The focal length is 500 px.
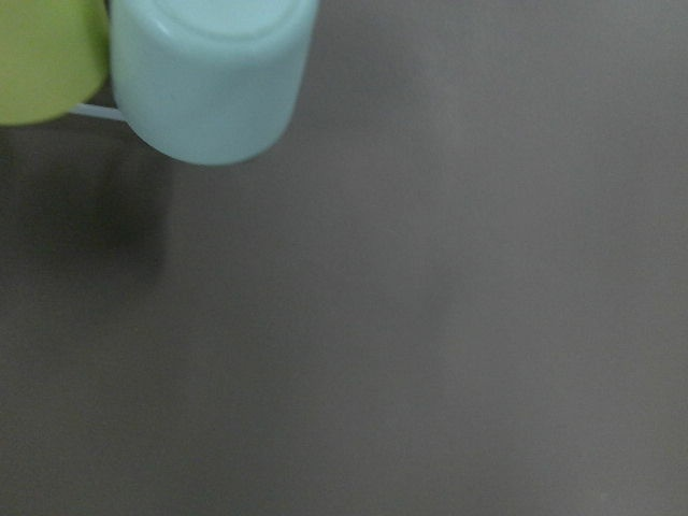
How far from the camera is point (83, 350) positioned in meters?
0.256

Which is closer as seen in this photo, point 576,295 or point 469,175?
point 469,175

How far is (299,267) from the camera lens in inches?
11.47

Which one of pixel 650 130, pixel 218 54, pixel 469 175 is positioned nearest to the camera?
pixel 218 54

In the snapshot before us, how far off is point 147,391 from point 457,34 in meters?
0.287

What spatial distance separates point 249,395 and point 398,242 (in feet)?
0.415

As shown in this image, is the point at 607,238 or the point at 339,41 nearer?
the point at 339,41

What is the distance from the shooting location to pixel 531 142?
0.343 m

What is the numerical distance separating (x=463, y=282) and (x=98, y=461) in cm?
23.3

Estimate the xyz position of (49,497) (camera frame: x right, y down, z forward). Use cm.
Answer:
(-14.8, 11.9, 24.9)

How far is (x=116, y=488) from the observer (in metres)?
0.259

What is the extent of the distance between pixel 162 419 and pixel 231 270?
88 millimetres

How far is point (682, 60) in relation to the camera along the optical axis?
386 mm

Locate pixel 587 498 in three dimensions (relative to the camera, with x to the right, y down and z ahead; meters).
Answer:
(0.171, 0.167, 0.351)

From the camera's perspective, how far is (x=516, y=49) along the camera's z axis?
0.340 m

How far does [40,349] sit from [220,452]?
0.352 feet

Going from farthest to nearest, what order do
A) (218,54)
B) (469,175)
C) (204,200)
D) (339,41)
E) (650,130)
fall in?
(650,130), (469,175), (339,41), (204,200), (218,54)

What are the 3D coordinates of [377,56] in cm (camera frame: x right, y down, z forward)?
(2.0, -12.6, 30.8)

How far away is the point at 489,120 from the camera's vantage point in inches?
13.09

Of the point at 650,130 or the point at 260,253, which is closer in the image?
the point at 260,253

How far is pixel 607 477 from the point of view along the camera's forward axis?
1.171 ft

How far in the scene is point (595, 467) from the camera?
0.354 m

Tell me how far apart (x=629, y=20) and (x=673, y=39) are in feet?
0.146
